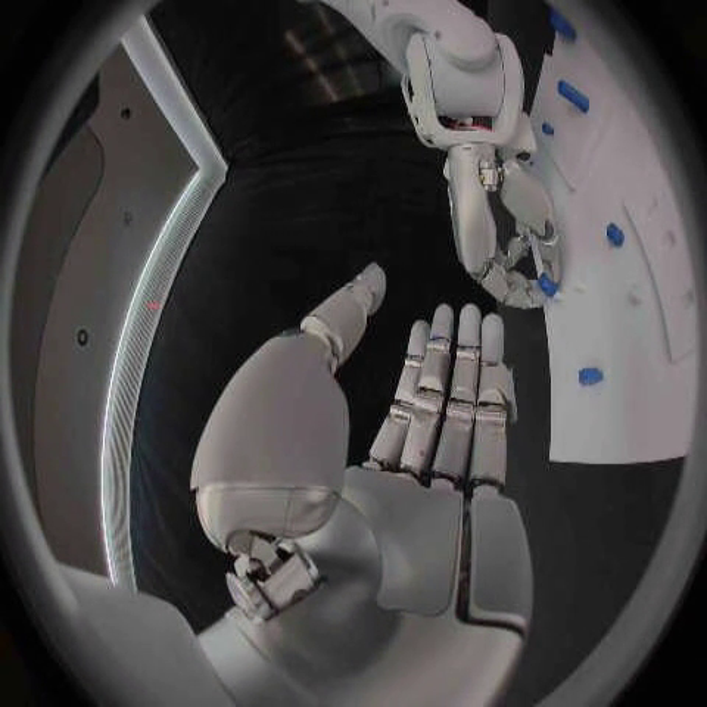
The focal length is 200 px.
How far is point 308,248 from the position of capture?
0.79m

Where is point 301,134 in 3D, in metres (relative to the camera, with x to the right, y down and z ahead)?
(-0.398, -1.200, 1.028)

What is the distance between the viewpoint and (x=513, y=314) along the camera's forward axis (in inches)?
12.02

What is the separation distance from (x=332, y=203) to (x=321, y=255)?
0.848 ft

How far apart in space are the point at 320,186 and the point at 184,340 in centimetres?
93.7

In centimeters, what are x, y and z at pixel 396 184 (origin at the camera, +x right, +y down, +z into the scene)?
(17.6, -63.2, 80.6)

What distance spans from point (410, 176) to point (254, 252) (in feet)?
2.65

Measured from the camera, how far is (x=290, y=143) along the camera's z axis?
105.3 cm

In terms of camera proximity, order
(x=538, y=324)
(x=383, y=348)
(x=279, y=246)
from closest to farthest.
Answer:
(x=538, y=324)
(x=383, y=348)
(x=279, y=246)

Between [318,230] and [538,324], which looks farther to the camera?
[318,230]

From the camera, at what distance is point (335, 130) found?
3.261 feet

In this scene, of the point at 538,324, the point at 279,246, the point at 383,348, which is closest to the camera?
the point at 538,324

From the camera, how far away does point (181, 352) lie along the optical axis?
0.77 metres

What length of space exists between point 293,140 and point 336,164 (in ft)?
1.58

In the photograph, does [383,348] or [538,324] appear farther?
[383,348]

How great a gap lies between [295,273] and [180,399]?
71.8 centimetres

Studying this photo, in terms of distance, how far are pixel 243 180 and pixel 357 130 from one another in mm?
826

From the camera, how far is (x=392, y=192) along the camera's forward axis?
796 mm

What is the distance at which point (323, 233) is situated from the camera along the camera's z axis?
0.80 metres

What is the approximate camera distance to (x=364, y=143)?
946mm

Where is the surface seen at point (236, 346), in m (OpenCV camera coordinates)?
(-0.493, -0.021, 0.718)

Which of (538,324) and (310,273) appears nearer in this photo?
(538,324)

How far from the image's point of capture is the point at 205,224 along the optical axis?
40.34 inches
